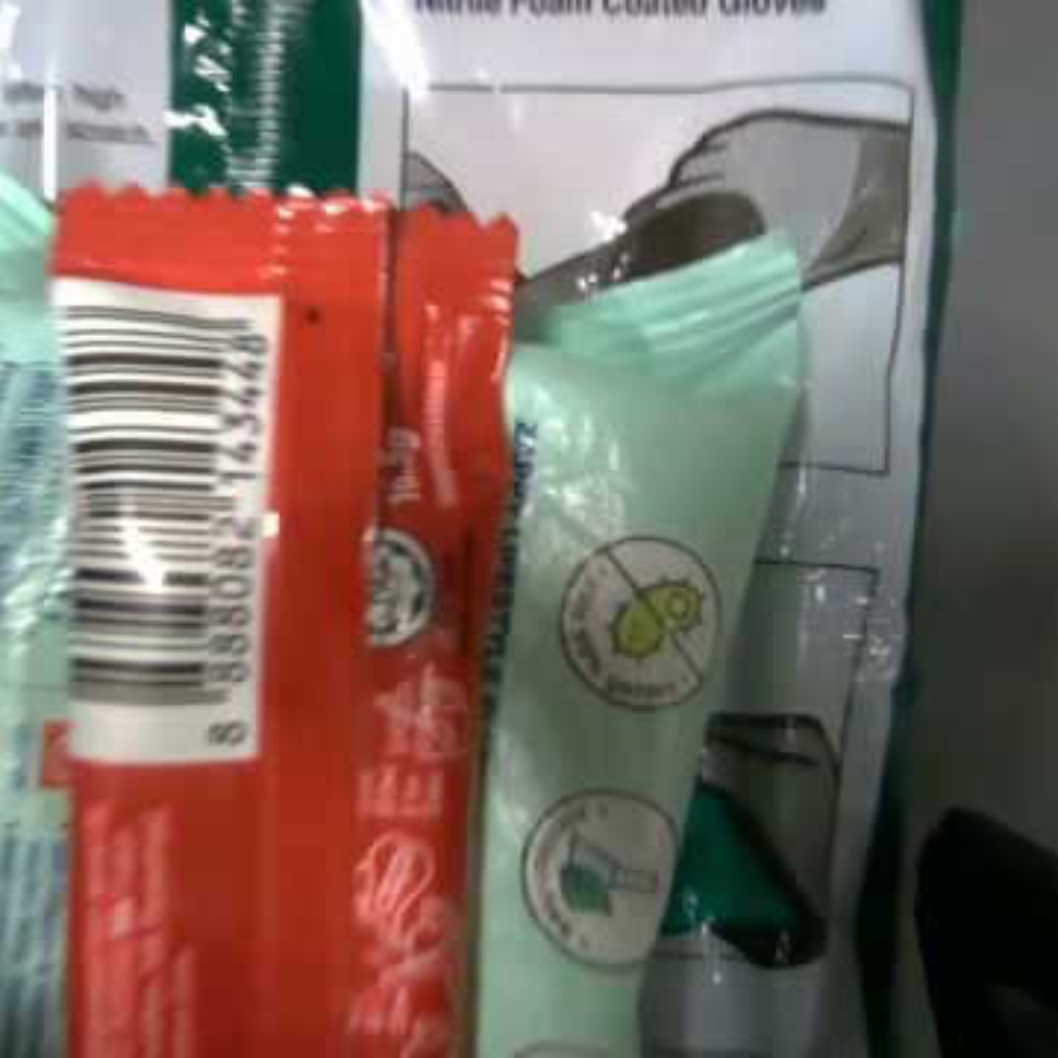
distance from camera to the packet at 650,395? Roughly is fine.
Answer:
Approx. 3in.
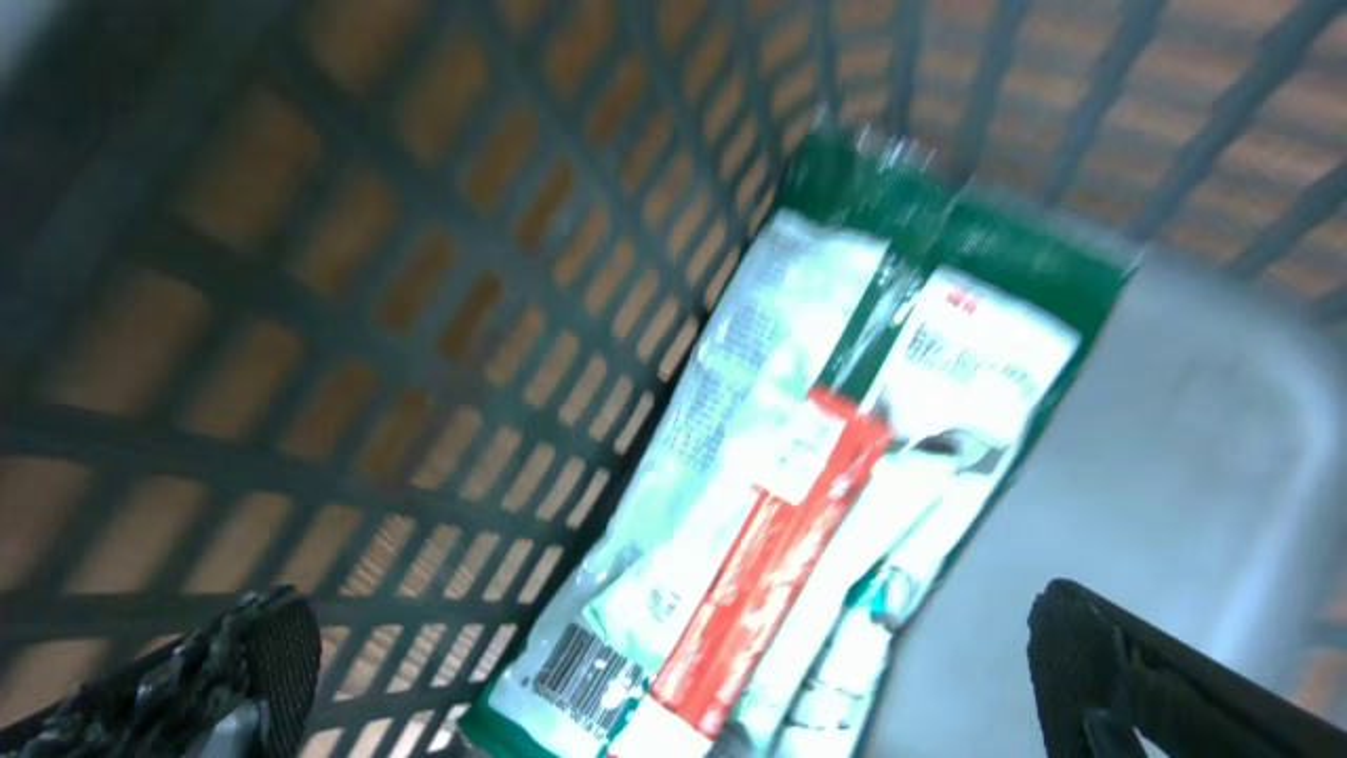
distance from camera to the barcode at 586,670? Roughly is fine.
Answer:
Approx. 11in.
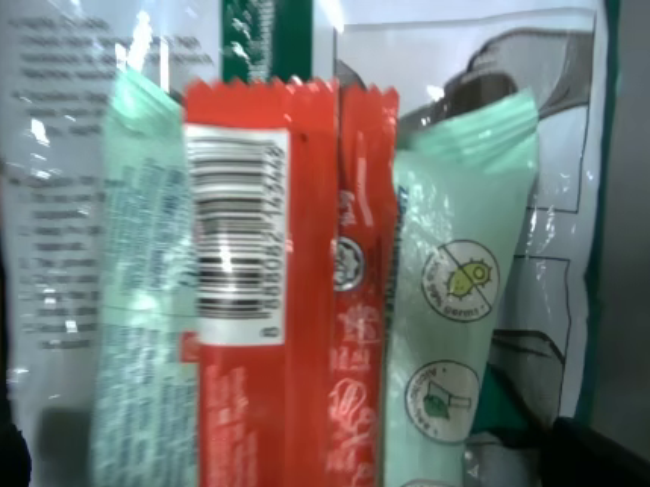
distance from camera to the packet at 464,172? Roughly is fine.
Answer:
Approx. 3in.
